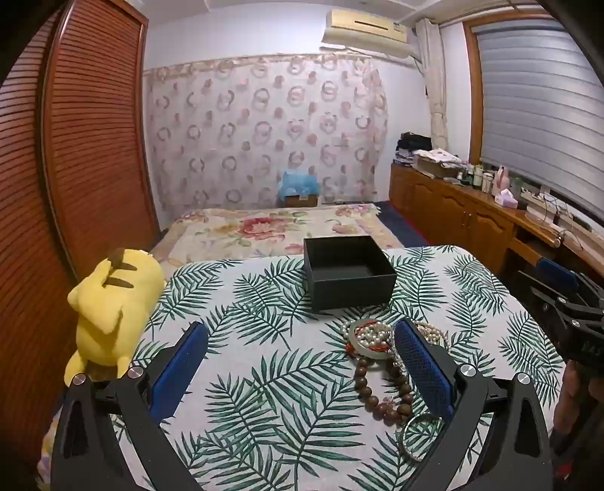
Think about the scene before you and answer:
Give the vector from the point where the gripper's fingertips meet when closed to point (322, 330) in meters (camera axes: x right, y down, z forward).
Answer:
(0.029, 0.067, 0.179)

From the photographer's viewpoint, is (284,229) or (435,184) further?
(435,184)

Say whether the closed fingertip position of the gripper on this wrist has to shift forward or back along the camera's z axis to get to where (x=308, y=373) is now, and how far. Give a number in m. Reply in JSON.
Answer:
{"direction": "forward", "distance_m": 0.121}

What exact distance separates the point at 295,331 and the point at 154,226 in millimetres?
1285

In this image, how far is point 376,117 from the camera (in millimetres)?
1907

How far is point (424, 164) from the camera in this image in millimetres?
1685

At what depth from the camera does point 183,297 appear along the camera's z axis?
36.5cm

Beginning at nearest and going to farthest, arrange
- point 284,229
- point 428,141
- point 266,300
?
point 266,300 < point 284,229 < point 428,141

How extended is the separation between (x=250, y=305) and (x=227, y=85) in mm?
2128

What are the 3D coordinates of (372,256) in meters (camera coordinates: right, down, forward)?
(0.129, -0.002, 0.417)

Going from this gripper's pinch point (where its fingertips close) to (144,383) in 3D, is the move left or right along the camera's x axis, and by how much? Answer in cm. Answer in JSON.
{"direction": "left", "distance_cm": 5.5}

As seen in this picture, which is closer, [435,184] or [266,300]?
[266,300]

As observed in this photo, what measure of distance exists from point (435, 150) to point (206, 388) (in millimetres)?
2245

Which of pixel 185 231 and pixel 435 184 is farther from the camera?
pixel 435 184

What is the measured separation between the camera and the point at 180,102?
1.570 meters

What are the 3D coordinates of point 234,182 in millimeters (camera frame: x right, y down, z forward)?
(-638, -706, 2069)

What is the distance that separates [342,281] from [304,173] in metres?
2.020

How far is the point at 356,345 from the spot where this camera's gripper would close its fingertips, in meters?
0.162

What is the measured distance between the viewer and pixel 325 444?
173 mm

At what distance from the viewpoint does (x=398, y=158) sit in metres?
2.107

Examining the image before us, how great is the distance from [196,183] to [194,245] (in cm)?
123.9

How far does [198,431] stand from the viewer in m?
0.176

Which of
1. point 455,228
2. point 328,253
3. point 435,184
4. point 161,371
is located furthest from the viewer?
point 435,184

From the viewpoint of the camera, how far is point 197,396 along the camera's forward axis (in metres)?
0.215

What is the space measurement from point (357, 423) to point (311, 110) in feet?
7.404

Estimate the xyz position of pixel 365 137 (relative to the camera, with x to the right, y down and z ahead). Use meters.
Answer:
(0.621, -1.172, 1.998)

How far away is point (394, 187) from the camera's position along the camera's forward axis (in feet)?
7.279
